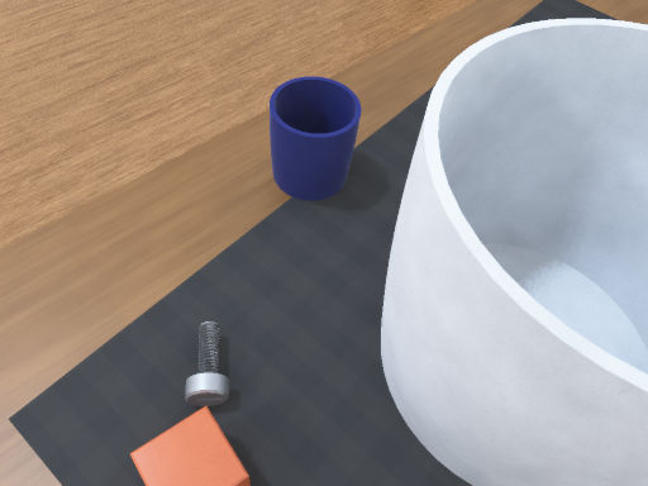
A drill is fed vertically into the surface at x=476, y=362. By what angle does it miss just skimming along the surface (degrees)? About 2 degrees
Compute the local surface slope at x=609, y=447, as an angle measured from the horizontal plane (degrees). About 89 degrees
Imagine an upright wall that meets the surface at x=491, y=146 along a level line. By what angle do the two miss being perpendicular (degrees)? About 87 degrees
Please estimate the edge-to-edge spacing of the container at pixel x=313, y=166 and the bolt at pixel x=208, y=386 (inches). About 3.8 inches
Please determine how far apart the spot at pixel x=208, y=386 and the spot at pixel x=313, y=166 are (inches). About 5.1 inches
